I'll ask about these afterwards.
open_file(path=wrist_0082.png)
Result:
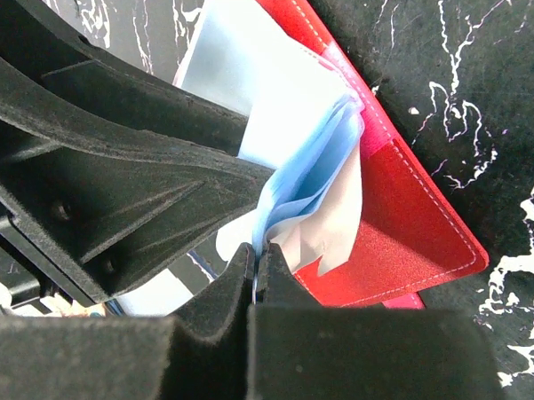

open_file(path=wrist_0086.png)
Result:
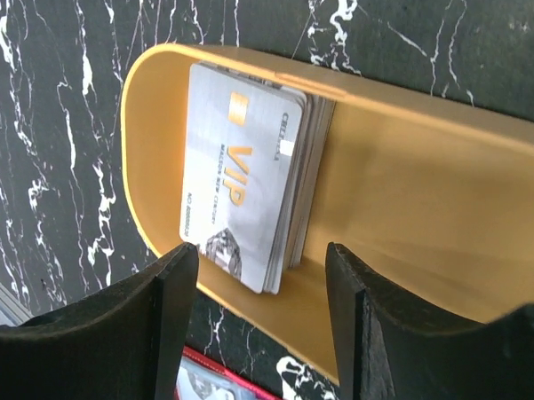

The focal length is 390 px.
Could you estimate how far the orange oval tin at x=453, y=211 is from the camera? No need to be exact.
about 5 inches
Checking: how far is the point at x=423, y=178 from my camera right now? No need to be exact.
about 5 inches
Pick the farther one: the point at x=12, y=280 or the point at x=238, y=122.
the point at x=12, y=280
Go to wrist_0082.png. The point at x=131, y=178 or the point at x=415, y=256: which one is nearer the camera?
the point at x=131, y=178
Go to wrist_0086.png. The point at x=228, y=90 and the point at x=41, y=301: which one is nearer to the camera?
the point at x=228, y=90
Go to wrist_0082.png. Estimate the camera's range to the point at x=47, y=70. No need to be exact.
about 5 inches
